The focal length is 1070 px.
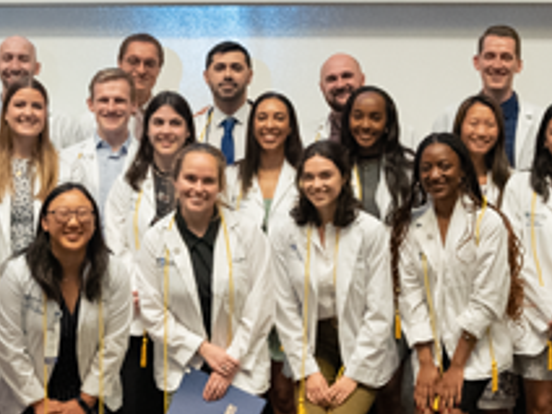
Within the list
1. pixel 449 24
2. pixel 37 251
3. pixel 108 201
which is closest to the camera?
pixel 37 251

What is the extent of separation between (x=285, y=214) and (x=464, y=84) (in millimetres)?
1821

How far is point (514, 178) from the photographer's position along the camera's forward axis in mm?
4009

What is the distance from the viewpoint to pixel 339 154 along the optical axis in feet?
12.1

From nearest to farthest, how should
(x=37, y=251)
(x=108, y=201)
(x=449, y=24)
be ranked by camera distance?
1. (x=37, y=251)
2. (x=108, y=201)
3. (x=449, y=24)

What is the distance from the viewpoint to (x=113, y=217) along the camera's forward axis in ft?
13.0

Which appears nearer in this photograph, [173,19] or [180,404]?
[180,404]

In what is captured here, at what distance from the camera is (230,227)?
3594mm

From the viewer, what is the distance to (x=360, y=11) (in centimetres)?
519

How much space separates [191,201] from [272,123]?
509mm

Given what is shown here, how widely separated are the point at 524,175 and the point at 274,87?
1.65 meters

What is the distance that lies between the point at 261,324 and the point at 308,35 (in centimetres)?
208

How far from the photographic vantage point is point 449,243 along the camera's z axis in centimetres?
368

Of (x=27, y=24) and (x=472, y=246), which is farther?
(x=27, y=24)

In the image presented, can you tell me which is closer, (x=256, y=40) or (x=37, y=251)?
(x=37, y=251)

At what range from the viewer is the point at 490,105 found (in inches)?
154

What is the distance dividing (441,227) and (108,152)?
53.7 inches

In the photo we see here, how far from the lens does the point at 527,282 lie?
3.88 metres

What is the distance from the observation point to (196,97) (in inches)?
208

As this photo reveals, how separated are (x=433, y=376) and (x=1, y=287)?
1.48 m

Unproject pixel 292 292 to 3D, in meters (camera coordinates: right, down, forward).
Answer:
(0.06, 0.30, 3.66)

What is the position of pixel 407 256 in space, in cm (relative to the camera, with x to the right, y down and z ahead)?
(45, 17, 370)

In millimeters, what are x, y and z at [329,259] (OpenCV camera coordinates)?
(182, 180, 3666)
